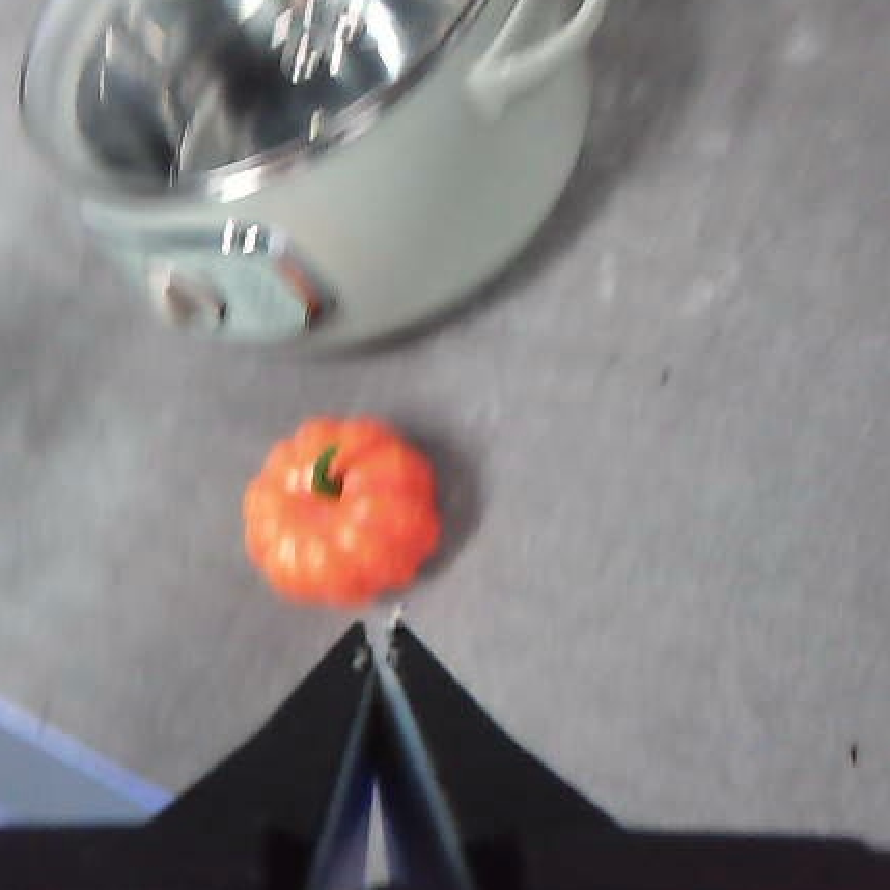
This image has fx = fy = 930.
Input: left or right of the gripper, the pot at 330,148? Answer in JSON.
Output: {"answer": "left"}
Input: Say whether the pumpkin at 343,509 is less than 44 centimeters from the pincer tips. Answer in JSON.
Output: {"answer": true}
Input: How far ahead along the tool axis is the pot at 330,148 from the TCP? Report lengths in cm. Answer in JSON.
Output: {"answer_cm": 24}
